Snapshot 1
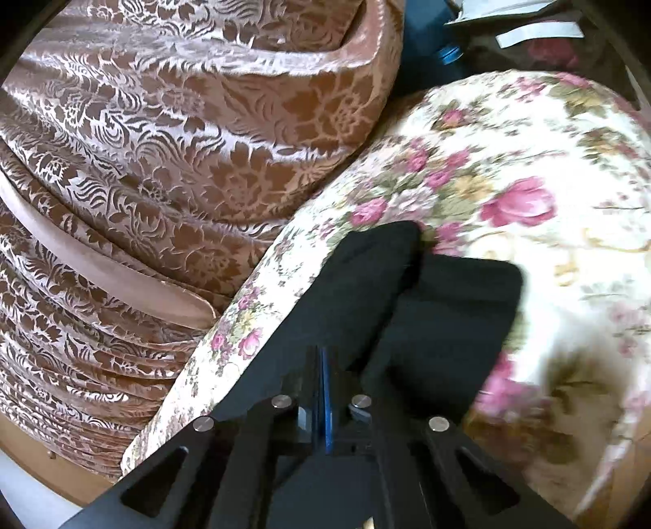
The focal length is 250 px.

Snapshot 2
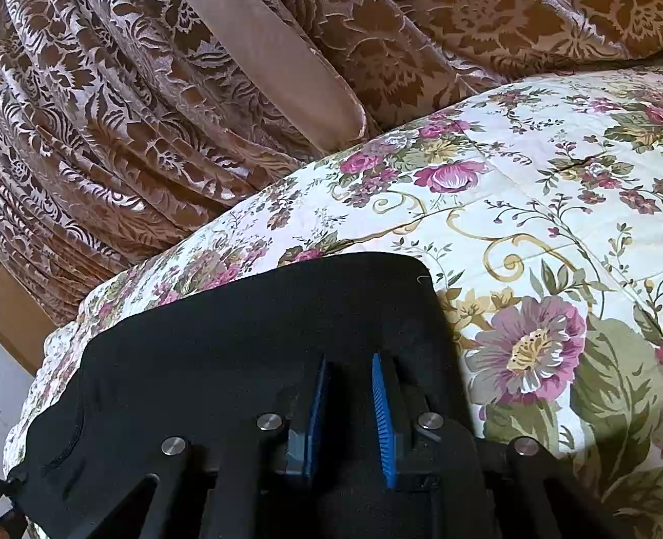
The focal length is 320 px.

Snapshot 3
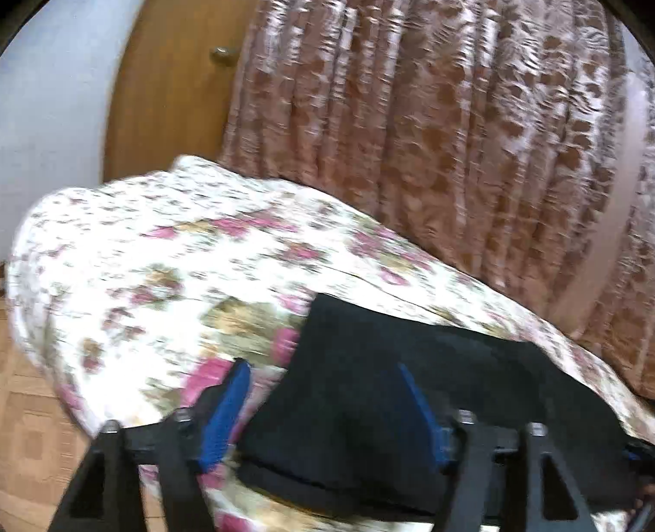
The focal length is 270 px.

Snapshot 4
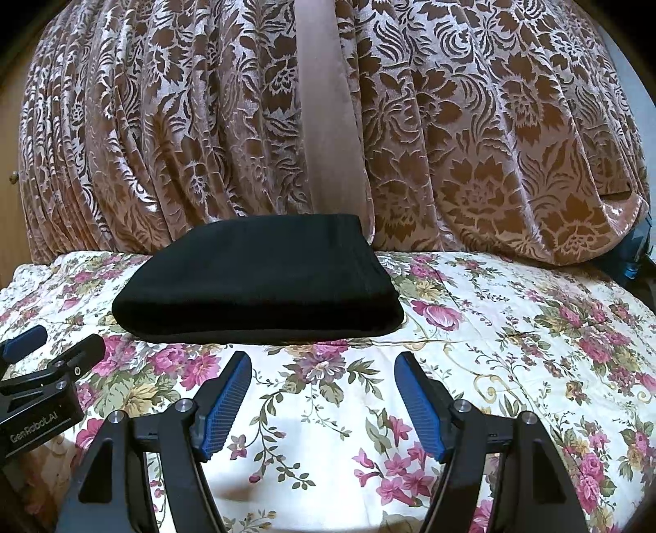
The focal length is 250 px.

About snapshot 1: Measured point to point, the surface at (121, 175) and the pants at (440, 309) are 0.63 meters apart.
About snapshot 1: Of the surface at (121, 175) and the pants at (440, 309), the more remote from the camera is the surface at (121, 175).
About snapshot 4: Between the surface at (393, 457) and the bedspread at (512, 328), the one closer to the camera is the surface at (393, 457).
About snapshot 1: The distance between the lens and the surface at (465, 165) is 0.22 meters.
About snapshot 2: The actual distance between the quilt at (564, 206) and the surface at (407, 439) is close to 0.18 meters.
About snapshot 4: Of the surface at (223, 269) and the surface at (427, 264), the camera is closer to the surface at (223, 269).
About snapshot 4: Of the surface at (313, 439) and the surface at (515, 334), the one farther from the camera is the surface at (515, 334).
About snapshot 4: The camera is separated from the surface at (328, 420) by 0.16 meters.
